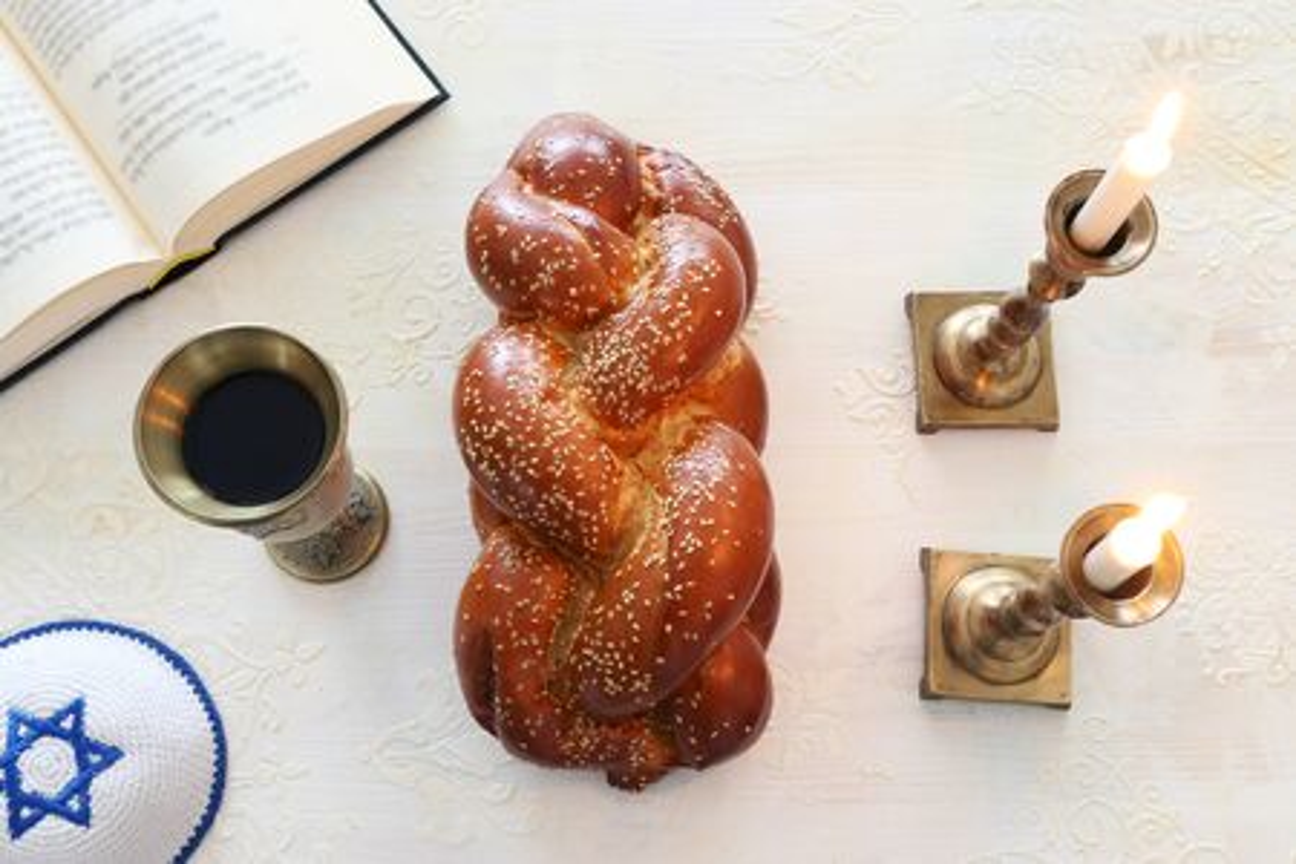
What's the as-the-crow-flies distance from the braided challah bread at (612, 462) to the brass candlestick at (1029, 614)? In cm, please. 20.3
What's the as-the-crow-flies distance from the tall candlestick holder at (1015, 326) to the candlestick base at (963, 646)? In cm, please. 15.1
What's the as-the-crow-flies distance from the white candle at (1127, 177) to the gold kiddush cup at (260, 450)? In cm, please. 39.1
